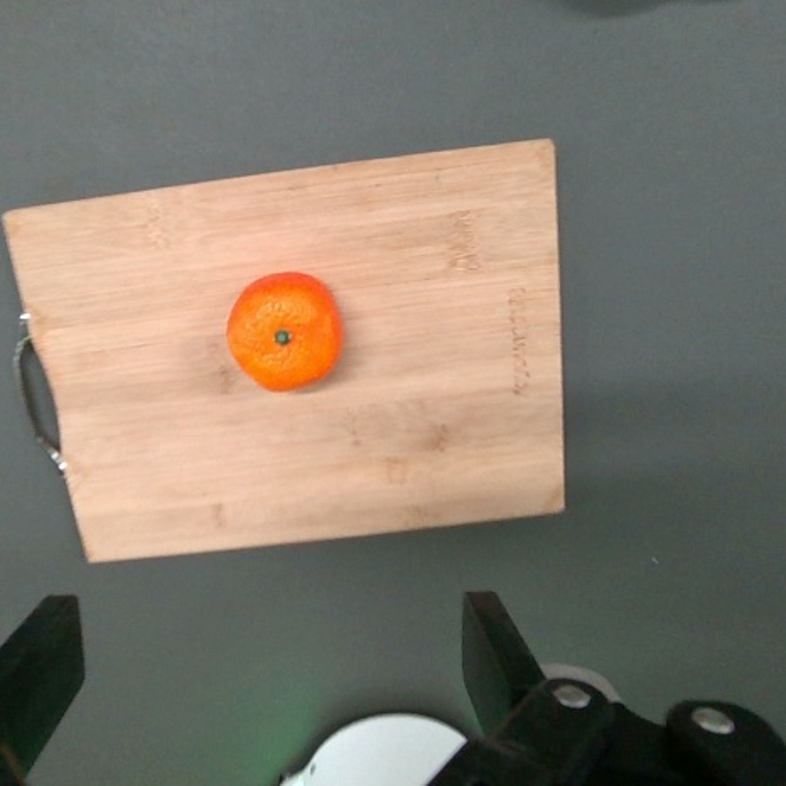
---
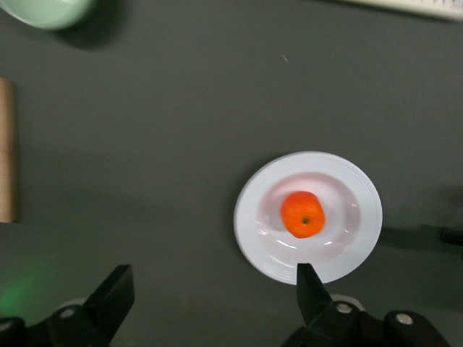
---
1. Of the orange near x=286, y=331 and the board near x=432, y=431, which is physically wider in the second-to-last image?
The board
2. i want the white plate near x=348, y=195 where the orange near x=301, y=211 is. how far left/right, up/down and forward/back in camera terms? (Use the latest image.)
Left by 7.6 cm / down by 2.1 cm / back by 2.4 cm
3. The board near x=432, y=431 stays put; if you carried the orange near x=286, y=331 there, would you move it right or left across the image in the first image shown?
Right
